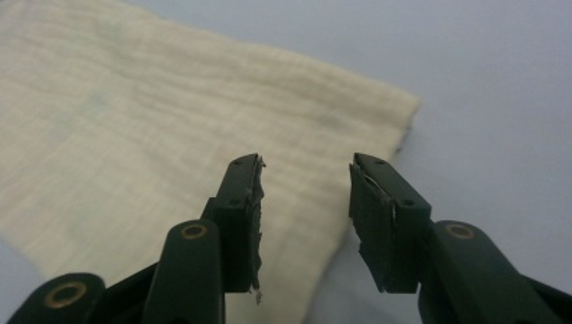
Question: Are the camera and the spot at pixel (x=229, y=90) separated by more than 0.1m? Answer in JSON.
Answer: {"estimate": true}

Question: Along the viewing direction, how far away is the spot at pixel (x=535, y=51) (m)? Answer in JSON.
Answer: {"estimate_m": 0.153}

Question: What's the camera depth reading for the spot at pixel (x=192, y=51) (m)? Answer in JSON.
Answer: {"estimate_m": 0.176}

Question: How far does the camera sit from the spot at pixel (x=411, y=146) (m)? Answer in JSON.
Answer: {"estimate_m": 0.140}

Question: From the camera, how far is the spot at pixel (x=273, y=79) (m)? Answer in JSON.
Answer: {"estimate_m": 0.161}

